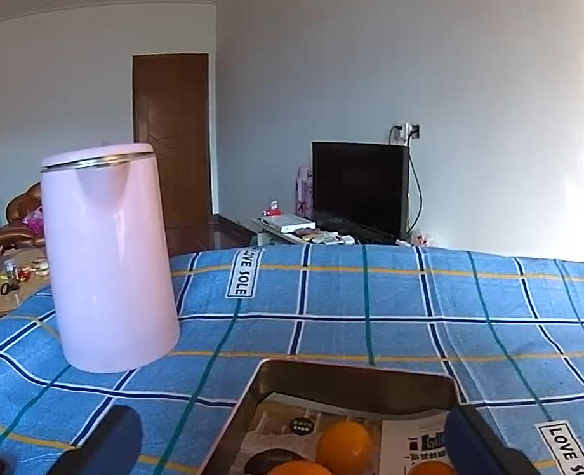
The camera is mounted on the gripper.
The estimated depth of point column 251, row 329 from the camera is 42.3cm.
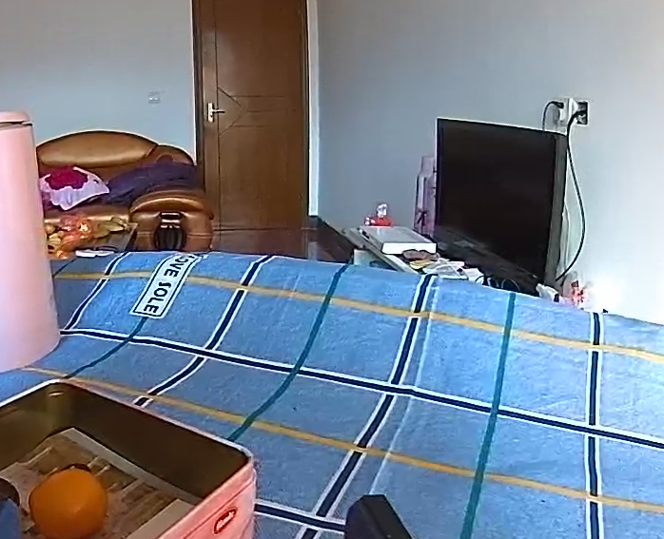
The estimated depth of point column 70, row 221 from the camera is 295.2cm.
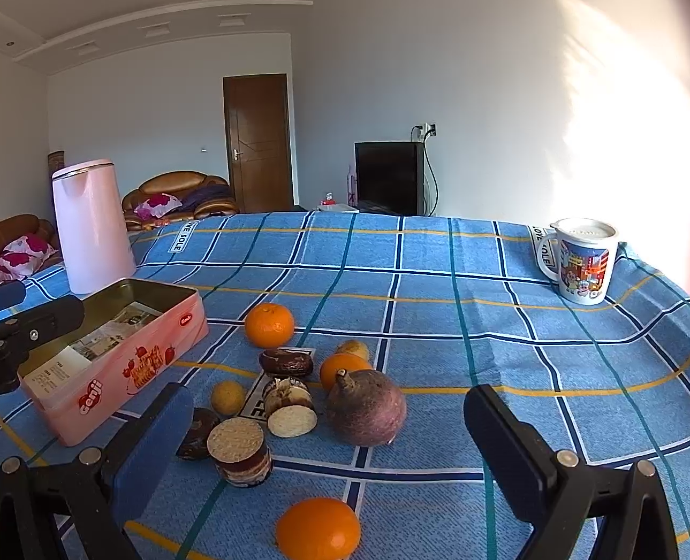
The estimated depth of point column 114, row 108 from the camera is 305.0cm.
